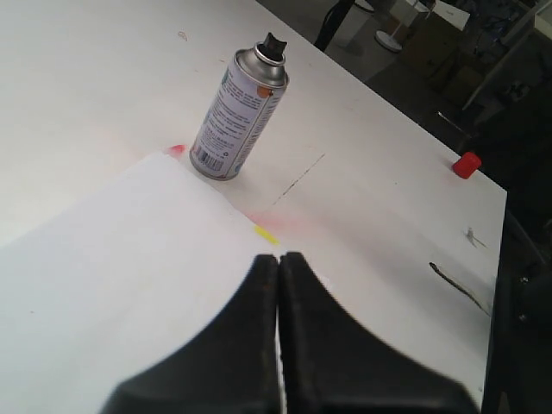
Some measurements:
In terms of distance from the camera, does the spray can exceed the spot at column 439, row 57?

no

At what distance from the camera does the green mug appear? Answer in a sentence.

I can't answer that: there isn't a green mug in the photo.

